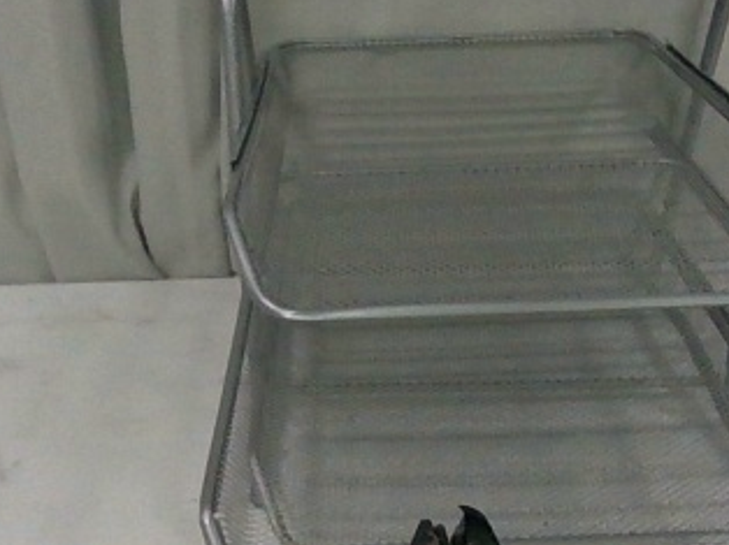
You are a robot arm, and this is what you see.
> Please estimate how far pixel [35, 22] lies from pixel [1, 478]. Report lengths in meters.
0.297
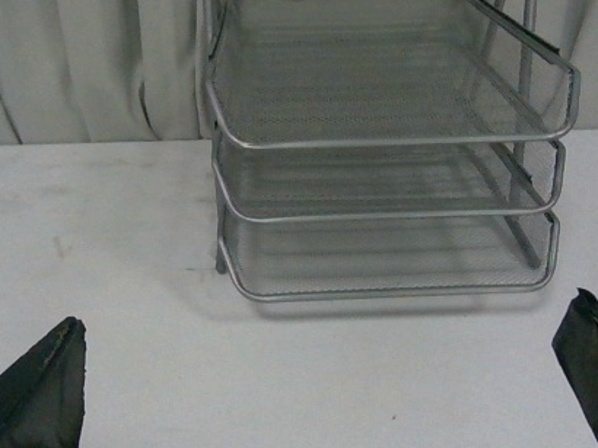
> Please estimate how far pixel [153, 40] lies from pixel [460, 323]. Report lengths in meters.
0.438
